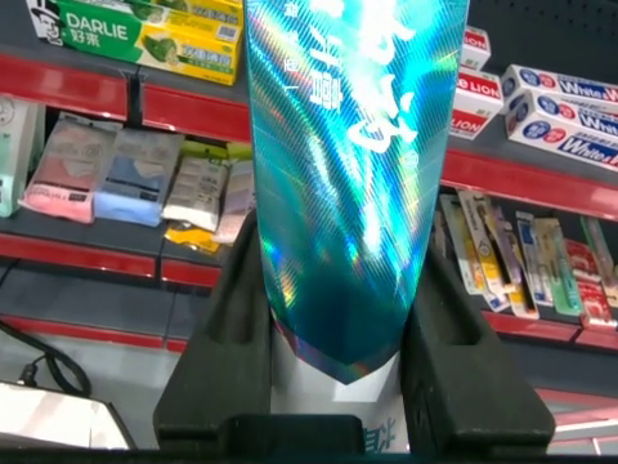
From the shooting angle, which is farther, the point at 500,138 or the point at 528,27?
the point at 528,27

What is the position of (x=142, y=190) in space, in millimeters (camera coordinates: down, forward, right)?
(-76, 769, -313)

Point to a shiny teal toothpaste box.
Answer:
(348, 129)

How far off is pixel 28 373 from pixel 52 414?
19.4 cm

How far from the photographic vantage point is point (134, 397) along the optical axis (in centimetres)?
110.4

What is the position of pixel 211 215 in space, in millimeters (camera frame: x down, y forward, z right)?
(-28, 783, -186)

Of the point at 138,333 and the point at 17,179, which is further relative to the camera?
the point at 138,333

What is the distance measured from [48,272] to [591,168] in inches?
46.85

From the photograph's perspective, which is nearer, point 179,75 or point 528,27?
point 179,75

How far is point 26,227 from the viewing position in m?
0.732

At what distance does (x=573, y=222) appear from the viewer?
1059 millimetres

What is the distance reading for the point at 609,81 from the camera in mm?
634

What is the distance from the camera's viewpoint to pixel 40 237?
0.733m

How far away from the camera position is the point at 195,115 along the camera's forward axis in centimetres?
41.9

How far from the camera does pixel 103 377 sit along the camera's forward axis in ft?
3.636

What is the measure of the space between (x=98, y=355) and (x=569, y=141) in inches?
46.02

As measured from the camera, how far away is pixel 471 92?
1.397 ft

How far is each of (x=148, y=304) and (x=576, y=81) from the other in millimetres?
1034
